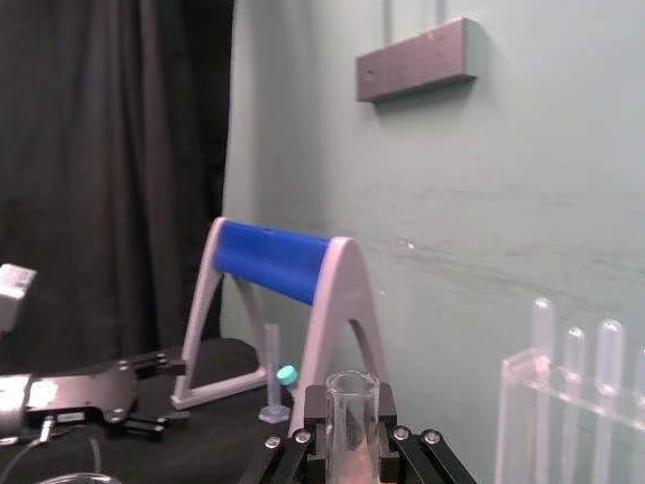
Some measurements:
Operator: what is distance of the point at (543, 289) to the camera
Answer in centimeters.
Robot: 65.7 cm
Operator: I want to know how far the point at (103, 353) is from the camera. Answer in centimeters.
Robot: 117.9 cm
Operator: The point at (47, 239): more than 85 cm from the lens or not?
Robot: yes
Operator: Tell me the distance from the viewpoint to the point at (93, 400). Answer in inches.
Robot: 17.0 in
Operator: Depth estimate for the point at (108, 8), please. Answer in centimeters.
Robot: 105.1 cm
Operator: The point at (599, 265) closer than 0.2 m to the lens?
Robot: no
